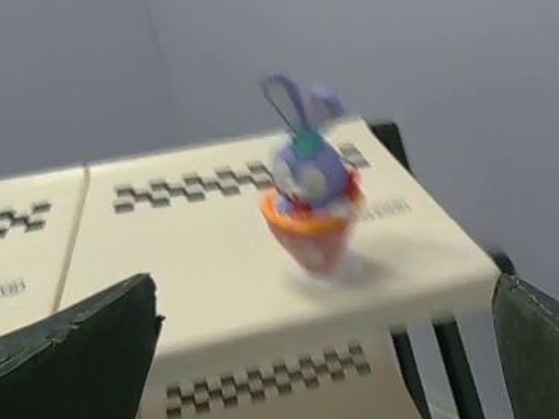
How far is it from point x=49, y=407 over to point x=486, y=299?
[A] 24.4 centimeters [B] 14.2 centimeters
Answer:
A
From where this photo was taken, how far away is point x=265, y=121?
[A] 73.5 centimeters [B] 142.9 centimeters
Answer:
A
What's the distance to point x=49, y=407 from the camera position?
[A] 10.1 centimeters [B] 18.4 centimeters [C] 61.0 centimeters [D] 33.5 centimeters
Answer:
A
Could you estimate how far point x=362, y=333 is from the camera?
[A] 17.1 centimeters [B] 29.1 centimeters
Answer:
B
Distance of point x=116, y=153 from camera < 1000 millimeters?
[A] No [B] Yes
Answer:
B
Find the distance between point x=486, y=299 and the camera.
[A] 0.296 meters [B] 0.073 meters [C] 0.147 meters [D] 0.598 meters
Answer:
A
